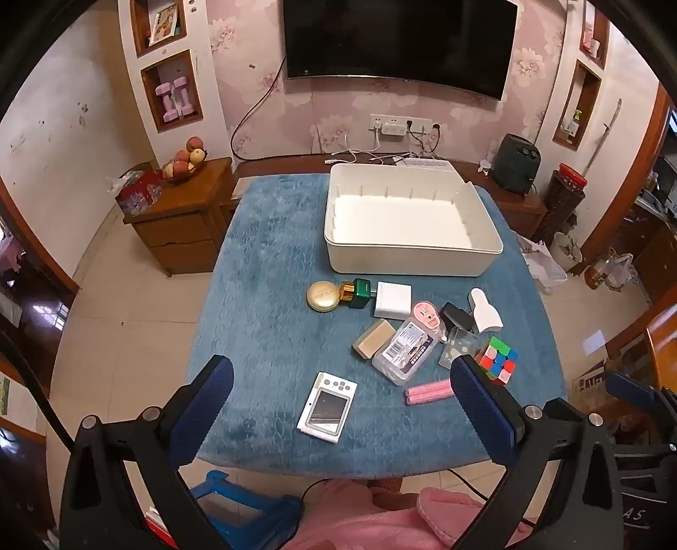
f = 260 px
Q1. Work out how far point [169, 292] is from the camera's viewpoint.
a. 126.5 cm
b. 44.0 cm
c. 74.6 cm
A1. a. 126.5 cm

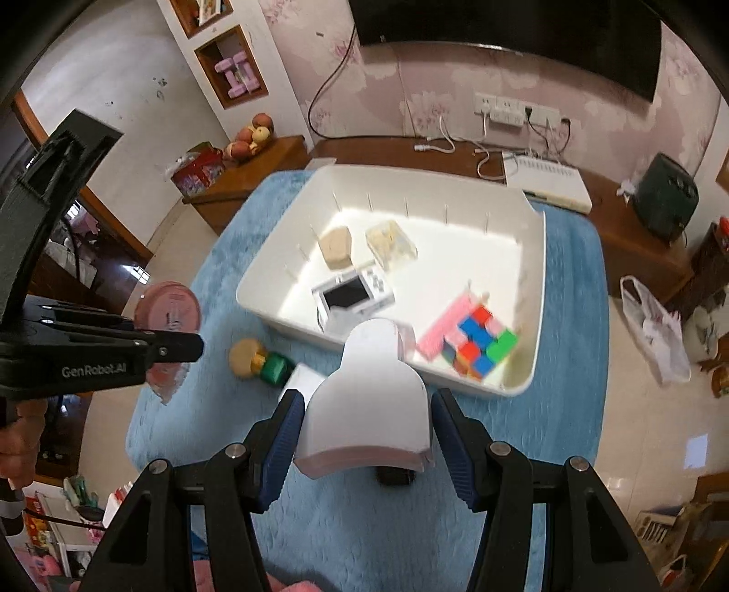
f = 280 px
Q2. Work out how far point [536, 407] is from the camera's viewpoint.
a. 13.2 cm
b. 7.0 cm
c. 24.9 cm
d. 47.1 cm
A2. c. 24.9 cm

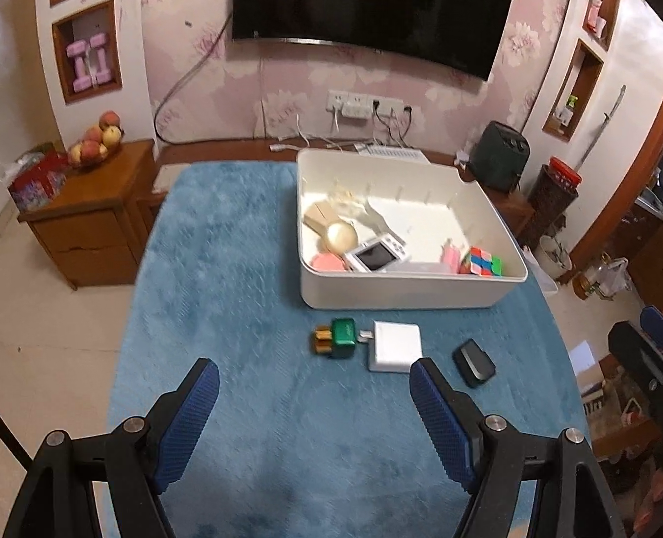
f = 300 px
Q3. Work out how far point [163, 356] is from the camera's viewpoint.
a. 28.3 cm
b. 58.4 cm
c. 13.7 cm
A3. a. 28.3 cm

